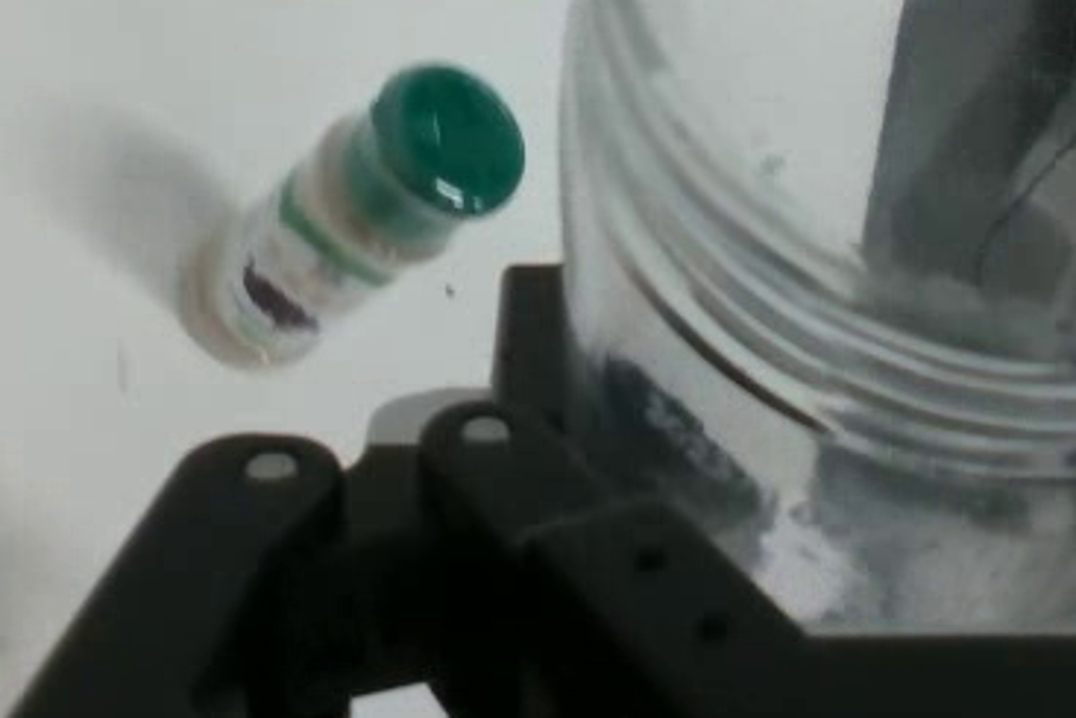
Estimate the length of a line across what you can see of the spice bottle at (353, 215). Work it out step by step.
Real size ≈ 3.3 cm
Endpoints: (307, 158), (399, 272)
Size in the image = √((399 − 307)² + (272 − 158)²) = 146 px
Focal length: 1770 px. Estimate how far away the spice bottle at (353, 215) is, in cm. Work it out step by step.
Distance from the camera = focal length × real size ÷ size in the image = 1770 × 3.3 ÷ 146 = 40.0 cm
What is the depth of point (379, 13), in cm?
52.6
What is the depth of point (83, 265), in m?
0.438
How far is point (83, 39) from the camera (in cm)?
46.6
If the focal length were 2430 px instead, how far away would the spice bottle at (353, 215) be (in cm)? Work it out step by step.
Distance from the camera = focal length × real size ÷ size in the image = 2430 × 3.3 ÷ 146 = 54.9 cm
